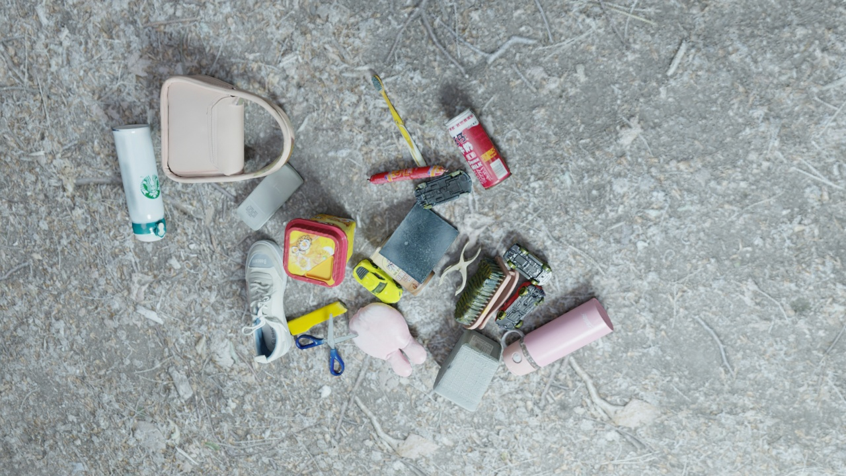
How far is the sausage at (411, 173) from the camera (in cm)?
106.6
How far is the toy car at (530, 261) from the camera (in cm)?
106.7
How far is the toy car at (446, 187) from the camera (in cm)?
106.0
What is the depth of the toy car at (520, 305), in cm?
109.7
